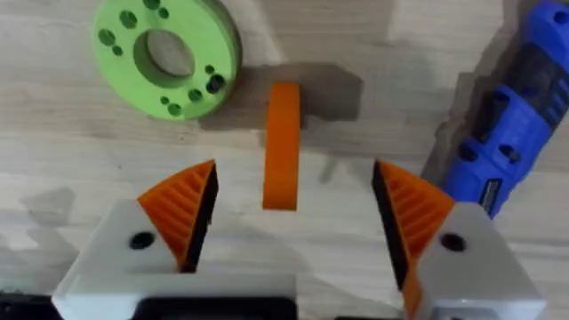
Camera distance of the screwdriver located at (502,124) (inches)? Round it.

around 8 in

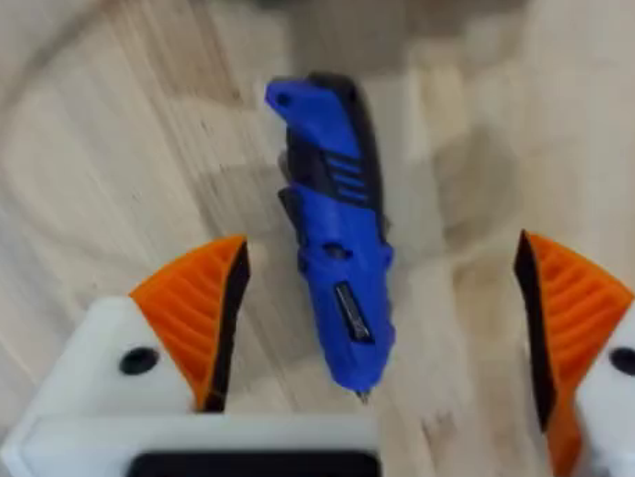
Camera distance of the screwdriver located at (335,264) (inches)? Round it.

around 11 in

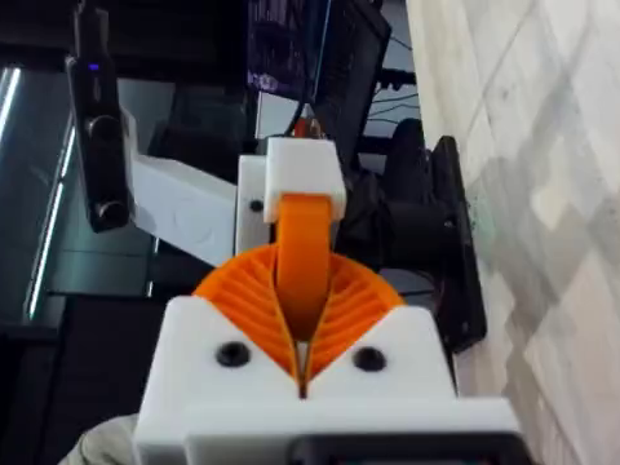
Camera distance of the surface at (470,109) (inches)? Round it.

around 17 in

